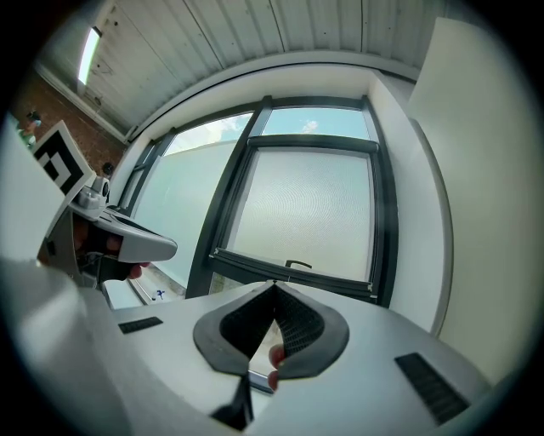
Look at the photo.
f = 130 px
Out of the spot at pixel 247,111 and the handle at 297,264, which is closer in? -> Closer: the handle at 297,264
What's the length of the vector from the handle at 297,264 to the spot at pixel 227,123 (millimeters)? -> 1525 mm or so.
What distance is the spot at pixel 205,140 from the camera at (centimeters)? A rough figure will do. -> 117 cm, roughly.
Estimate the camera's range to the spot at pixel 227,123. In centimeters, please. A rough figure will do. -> Around 117 cm.
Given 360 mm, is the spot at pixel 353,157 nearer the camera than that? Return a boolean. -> false
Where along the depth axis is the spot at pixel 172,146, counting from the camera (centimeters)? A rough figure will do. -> Looks like 142 cm.
